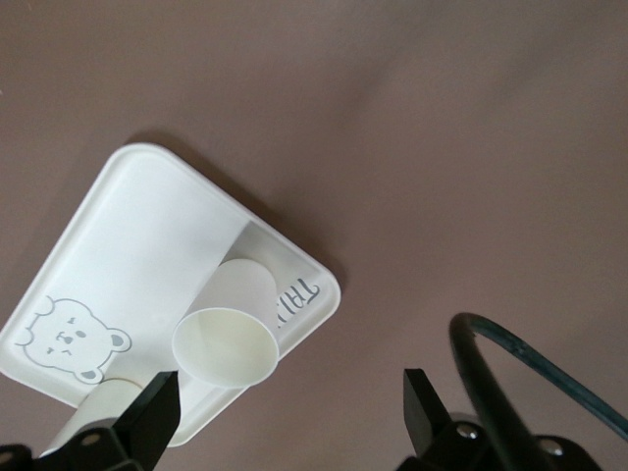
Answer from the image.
The alignment correction needed for the tray at column 153, row 228 in the end effector's frame is 0.12m left and 0.05m up.
The axial distance from the jaws to the tray at column 153, row 228 is 0.16m.
